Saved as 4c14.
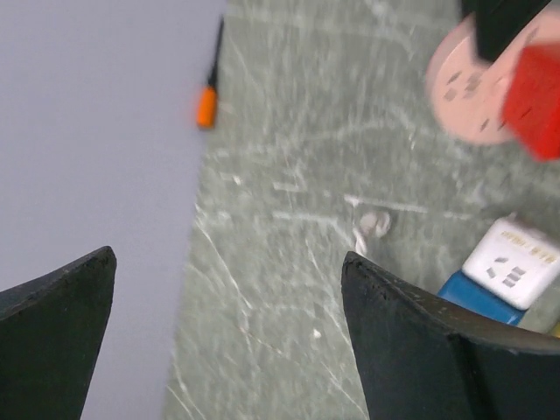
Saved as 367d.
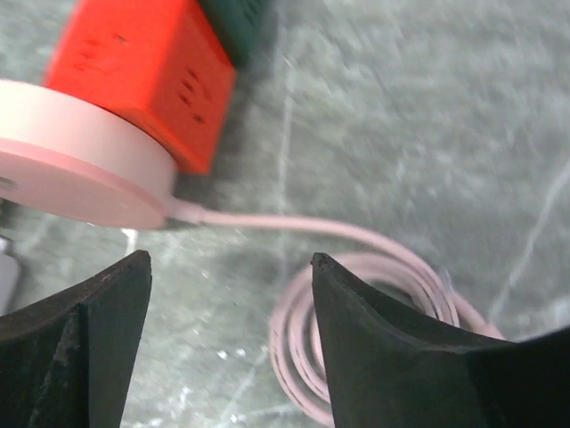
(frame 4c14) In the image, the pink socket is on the right.
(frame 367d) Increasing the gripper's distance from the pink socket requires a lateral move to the right.
